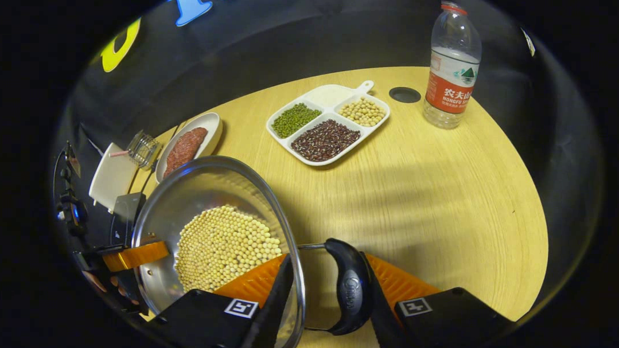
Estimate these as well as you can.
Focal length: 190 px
Operator: At what distance from the camera does the divided bean tray at pixel (326,124) appear (cm)? Tell me briefly.
Robot: Looks like 25.1 centimeters.
Operator: Distance between the spot at (318,139) and the spot at (442,221) please
Report lengths in cm. Tell me briefly.
Robot: Around 18.5 centimeters, point to point.
Operator: How far is the spot at (384,179) located from the divided bean tray at pixel (326,124) (cm)? Tell me briefly.
Robot: Just about 12.0 centimeters.
Operator: So how far is the spot at (361,289) from the spot at (397,250) (cm)? Tell me briefly.
Robot: ~7.8 centimeters
Operator: The spot at (172,179) — depth (cm)? Tell me briefly.
Robot: Roughly 20.3 centimeters.
Operator: Distance of the spot at (442,221) from camera < 6 centimeters? Return a boolean.
Robot: False
